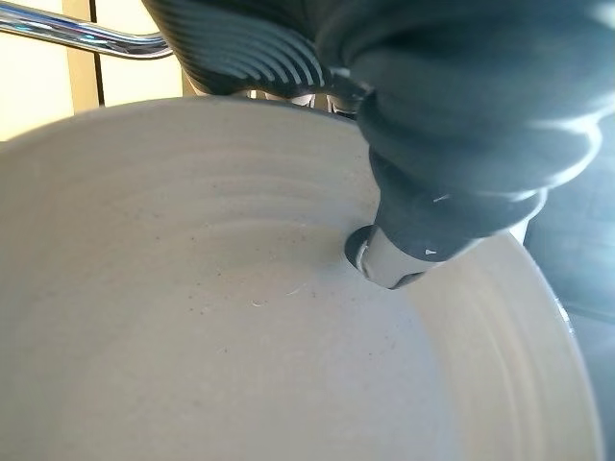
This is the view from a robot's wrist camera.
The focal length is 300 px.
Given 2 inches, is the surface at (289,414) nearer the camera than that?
Nope.
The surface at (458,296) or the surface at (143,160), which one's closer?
surface at (143,160)
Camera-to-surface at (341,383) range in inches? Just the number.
4.2
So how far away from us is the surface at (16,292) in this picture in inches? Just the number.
3.3
